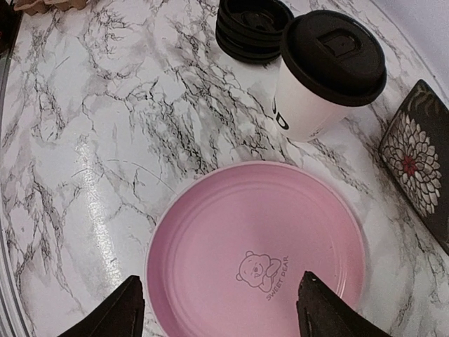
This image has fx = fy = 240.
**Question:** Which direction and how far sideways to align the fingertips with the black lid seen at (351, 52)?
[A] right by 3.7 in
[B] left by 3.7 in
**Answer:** A

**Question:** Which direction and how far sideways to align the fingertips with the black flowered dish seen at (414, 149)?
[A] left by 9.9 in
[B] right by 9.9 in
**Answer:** B

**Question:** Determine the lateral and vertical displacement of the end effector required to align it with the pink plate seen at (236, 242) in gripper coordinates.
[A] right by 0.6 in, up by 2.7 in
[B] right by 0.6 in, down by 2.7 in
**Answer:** B

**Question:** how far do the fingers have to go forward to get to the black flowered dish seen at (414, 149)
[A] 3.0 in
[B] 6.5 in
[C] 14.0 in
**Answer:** B

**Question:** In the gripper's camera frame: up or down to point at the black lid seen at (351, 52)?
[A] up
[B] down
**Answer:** A

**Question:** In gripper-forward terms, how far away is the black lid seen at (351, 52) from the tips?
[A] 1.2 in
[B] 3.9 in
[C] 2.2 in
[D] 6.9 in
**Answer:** B

